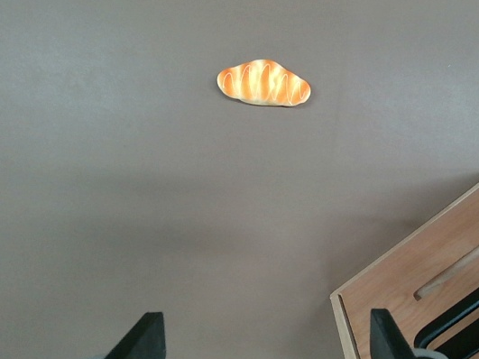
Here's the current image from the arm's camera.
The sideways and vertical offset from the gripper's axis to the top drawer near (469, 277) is 0.21 metres right and 0.08 metres down.
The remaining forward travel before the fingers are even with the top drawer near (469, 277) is 0.20 metres.
